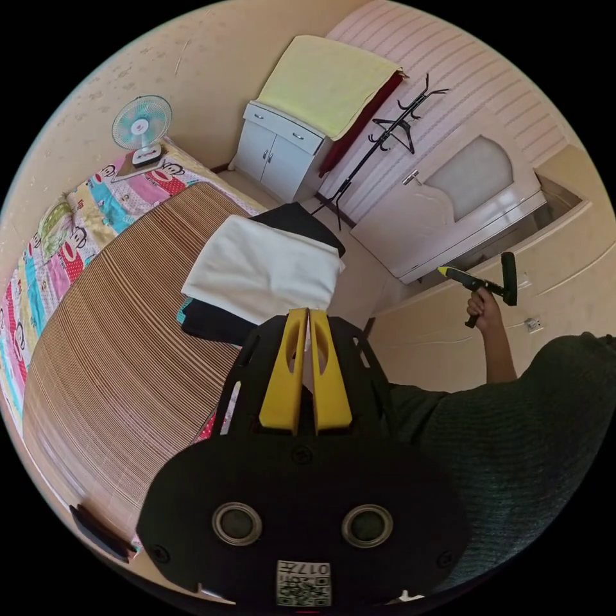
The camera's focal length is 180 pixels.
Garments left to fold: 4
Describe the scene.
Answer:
A fisheye view shows a bedroom with a striped mat on a bed, a fan, a white cabinet, a black coat rack and a door. White and dark folded fabrics are stacked in front of a gripper with yellow fingers. A person in a dark green sleeve is on the right, holding a black and yellow tool.
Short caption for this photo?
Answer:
Folded clothes in a bedroom
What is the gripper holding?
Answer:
The gripper's yellow fingers are closed together and don't appear to be holding anything.
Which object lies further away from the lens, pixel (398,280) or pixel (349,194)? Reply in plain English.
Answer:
Looks like pixel (398,280).
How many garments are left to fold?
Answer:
4 garments
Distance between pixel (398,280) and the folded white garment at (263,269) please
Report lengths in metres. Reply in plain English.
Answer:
About 2.14 meters, straight-line.
